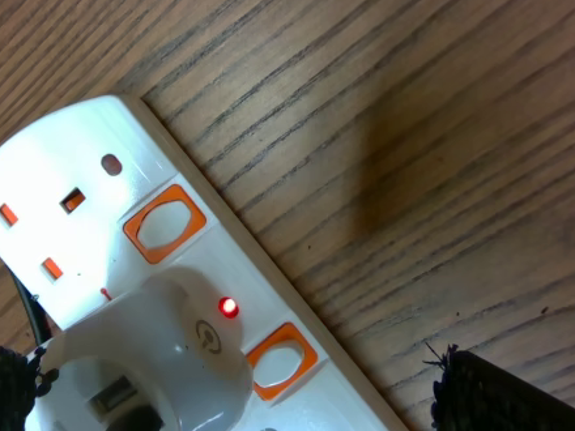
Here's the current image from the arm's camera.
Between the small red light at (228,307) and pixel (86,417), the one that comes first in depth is pixel (86,417).
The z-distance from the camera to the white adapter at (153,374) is 9.6 cm.
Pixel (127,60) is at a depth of 13.7 cm.
